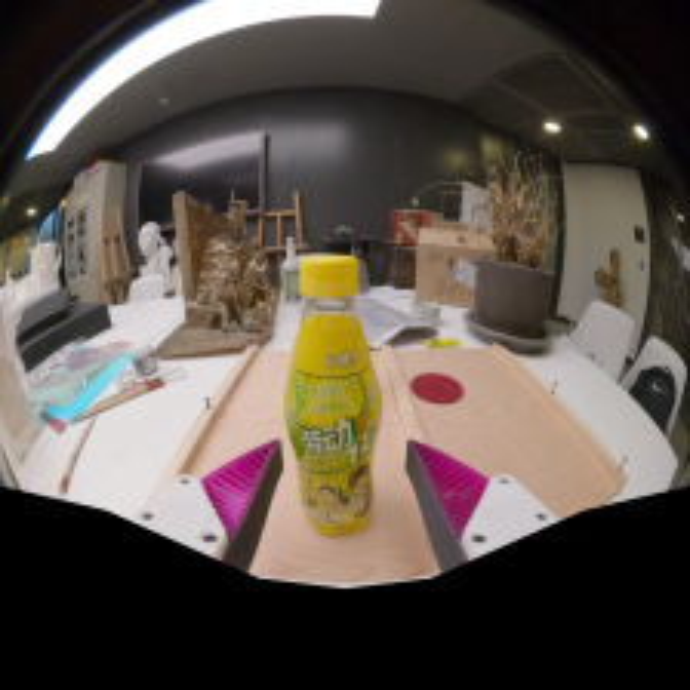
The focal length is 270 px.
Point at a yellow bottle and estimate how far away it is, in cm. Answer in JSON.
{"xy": [331, 392], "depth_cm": 13.9}
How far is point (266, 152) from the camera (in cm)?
204.7
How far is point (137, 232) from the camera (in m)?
2.125
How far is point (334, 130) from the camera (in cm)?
201.8
